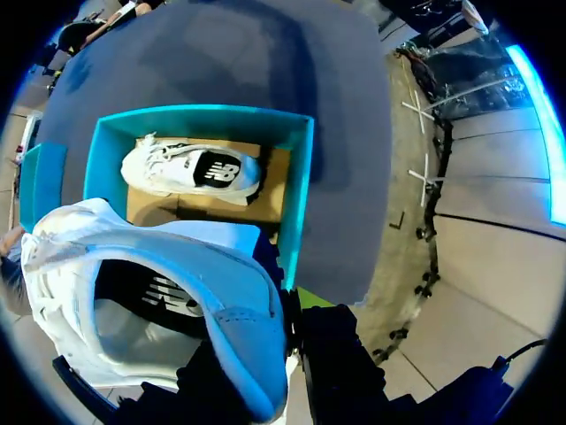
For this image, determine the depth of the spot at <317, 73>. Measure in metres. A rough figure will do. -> 0.3
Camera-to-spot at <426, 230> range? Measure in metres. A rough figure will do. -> 1.3
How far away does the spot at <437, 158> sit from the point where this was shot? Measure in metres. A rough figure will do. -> 1.2
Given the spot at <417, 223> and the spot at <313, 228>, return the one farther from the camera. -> spot at <417, 223>
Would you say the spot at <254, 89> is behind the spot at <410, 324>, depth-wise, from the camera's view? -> nope
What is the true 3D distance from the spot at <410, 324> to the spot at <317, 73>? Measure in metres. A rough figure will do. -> 2.2
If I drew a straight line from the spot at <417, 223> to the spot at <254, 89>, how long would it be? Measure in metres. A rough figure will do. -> 1.5
